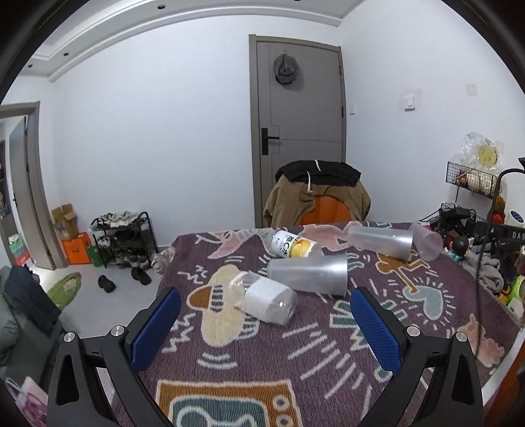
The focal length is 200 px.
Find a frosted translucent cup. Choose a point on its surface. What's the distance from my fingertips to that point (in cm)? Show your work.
Where the fingertips would meet: pixel (263, 281), depth ≈ 13.1 cm
Frosted translucent cup: pixel (325, 275), depth ≈ 34.1 cm
Ahead = object depth - fingertip depth = 34.1 - 13.1 = 21.0 cm
Right of the fingertips ≈ 10.8 cm
Down from the fingertips ≈ 4.8 cm
Total distance = sqrt(ahead^2 + right^2 + down^2) = sqrt(21.0^2 + 10.8^2 + 4.8^2) = 24.1 cm
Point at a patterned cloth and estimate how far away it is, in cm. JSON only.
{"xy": [223, 367], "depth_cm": 23.5}
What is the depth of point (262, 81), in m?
1.39
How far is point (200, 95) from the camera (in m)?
1.37
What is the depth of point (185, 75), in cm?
126.9
